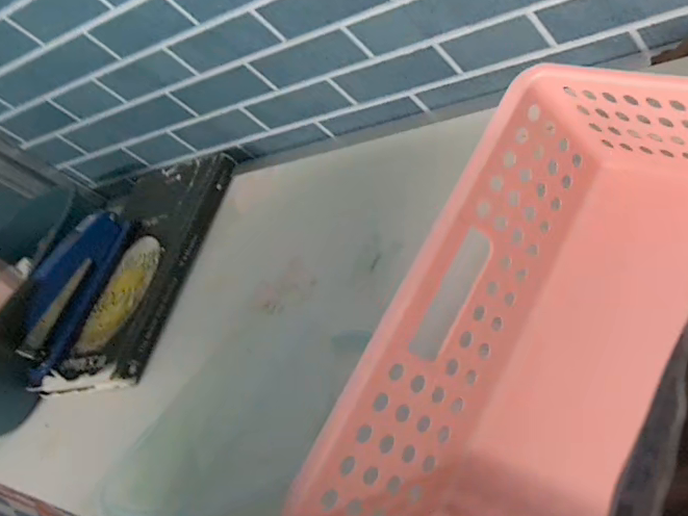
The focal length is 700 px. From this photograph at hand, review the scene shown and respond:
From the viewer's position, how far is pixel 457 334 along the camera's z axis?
386 millimetres

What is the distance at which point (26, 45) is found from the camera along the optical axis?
774 mm

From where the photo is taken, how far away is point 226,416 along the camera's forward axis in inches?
23.05

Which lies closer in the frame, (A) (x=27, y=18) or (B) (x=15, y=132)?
(A) (x=27, y=18)

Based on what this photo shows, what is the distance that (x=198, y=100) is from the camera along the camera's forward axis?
0.75m

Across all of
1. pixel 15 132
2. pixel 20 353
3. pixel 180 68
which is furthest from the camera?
pixel 15 132

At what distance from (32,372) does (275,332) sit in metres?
0.30

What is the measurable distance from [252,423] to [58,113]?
1.524 ft

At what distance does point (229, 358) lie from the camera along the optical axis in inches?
24.50

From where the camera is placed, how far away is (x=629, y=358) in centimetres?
34.8

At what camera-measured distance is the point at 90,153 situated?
0.93m

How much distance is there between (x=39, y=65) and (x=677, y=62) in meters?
0.63

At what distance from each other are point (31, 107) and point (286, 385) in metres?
0.49

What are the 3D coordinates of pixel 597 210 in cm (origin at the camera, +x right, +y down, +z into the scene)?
(15.2, -2.4, 40.4)

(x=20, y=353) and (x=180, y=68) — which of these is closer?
(x=180, y=68)

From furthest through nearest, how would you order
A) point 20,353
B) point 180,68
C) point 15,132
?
1. point 15,132
2. point 20,353
3. point 180,68

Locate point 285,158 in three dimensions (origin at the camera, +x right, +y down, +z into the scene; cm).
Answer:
(-5.0, -9.4, 75.4)

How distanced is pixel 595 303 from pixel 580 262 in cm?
2.9

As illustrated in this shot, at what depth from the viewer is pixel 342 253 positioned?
0.58m

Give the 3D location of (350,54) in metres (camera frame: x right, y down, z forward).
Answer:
(0.008, -0.158, 0.603)

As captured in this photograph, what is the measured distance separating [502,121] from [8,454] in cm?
62.2

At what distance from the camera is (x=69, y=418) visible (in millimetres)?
768
